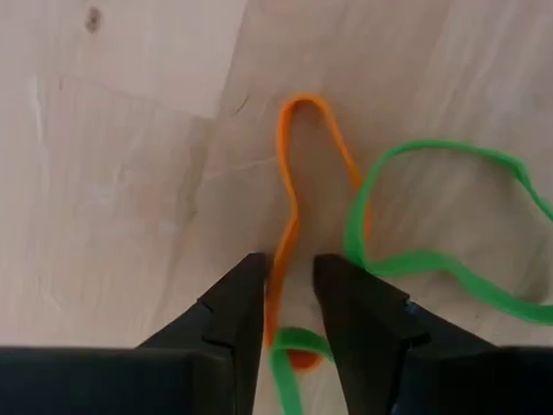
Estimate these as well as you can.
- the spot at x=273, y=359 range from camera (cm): 11
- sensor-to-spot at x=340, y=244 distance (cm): 10
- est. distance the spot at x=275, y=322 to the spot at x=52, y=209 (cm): 7
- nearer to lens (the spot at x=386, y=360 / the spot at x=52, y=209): spot at x=386, y=360
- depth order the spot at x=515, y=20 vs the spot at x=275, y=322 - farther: spot at x=275, y=322
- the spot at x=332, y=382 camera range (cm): 11
